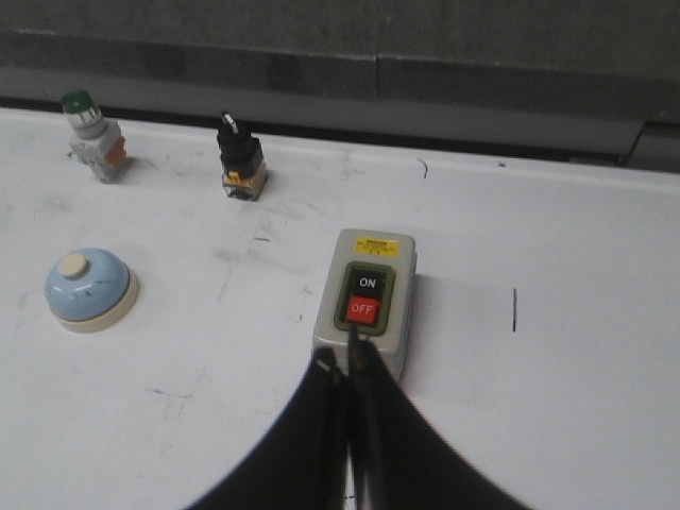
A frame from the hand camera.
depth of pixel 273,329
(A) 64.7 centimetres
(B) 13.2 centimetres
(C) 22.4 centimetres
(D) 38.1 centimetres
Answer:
D
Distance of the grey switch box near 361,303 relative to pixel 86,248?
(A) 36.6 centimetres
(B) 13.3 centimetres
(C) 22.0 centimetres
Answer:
C
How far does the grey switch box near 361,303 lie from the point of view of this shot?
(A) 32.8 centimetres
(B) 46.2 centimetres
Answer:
A
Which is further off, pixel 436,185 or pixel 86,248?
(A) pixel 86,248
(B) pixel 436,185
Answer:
B
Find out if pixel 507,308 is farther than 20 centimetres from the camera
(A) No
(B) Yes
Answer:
B
